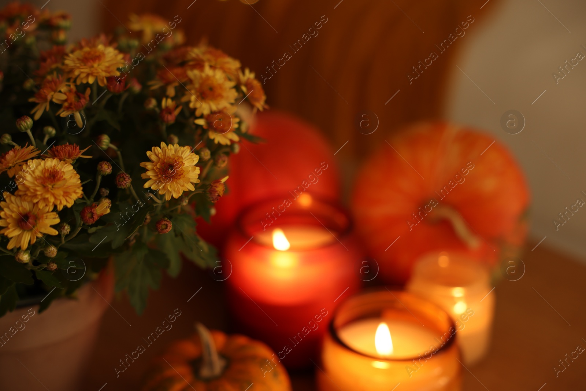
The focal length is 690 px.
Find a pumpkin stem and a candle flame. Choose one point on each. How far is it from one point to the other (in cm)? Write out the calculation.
Pumpkin stem: at (209, 355), depth ~ 45.4 cm
Candle flame: at (383, 340), depth ~ 48.4 cm
Offset across the image ~ 11.8 cm
Depth offset = 48.4 - 45.4 = 3.0 cm
Straight-line distance = sqrt(offset across the image**2 + depth offset**2) = sqrt(11.8**2 + 3.0**2) = 12.2 cm
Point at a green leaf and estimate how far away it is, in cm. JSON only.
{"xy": [139, 273], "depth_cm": 42.5}
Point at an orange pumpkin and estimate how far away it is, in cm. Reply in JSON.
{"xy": [440, 198], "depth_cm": 59.8}
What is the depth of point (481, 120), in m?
0.75
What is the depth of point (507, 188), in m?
0.58
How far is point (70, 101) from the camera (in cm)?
38.7
